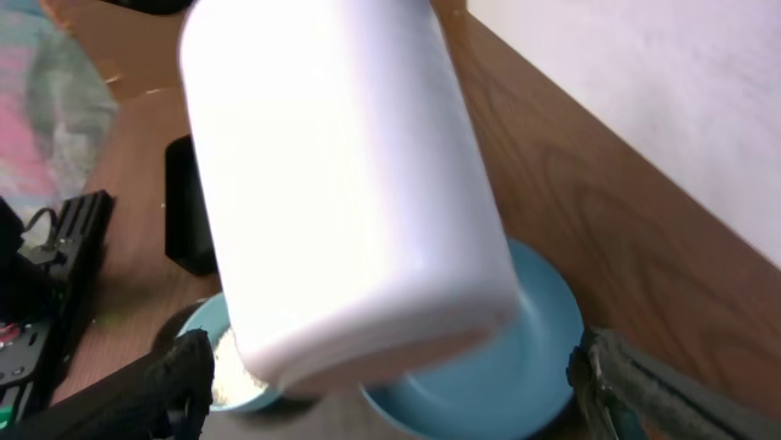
Relative to the gripper, how far over to the left or right is the blue plate at (x=494, y=395)? Reply in plain English. Answer: It's 3.7 inches to the right.
Teleop check — nudging the hand 5.1 inches forward, would it still be short of the blue plate at (x=494, y=395)? Answer: Yes.
Robot, how far up or down in your own frame do you need to shift to line up with the blue plate at (x=494, y=395)? Reply in plain English. Answer: Roughly 8.3 inches down.
